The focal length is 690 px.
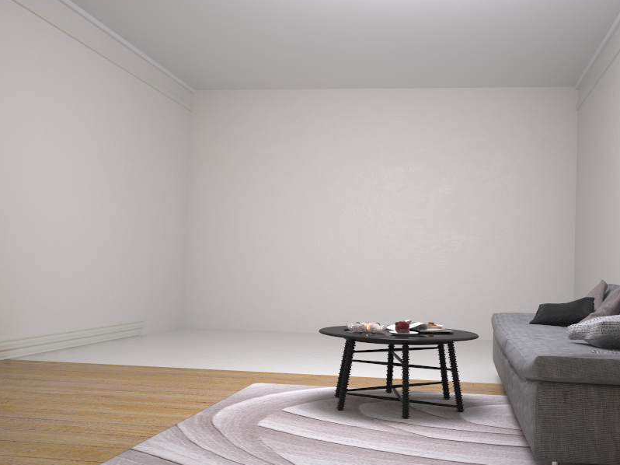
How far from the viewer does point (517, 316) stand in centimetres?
520

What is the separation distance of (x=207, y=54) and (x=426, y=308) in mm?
4054

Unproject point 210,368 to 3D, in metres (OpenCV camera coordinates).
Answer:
(-0.79, 1.08, 5.51)

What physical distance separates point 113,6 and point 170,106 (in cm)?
228

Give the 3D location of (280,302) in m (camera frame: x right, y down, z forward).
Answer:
(-0.38, 0.93, 9.11)

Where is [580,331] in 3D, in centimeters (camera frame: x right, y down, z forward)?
(134, 49, 332)

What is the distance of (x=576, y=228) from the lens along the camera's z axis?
8.32 meters

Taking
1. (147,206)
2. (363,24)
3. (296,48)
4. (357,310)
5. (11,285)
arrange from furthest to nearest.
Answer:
(357,310), (147,206), (296,48), (363,24), (11,285)

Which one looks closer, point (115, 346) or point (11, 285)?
point (11, 285)

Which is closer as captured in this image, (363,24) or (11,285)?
(11,285)

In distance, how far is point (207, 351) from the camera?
6.72 meters

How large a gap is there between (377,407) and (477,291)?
4970mm

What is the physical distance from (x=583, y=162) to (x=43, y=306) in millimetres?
5998

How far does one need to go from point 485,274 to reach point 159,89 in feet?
15.1

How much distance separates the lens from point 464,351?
7.11 m

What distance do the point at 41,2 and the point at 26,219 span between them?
6.20 feet

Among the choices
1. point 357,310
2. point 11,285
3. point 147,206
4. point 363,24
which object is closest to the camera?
point 11,285

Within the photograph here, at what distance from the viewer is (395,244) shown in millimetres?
8843

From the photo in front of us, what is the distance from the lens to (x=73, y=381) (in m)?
4.73

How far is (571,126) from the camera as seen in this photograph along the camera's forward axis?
27.8ft

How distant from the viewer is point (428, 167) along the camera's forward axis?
8.81 meters

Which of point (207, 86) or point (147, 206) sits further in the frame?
point (207, 86)

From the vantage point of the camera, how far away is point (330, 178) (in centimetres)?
908
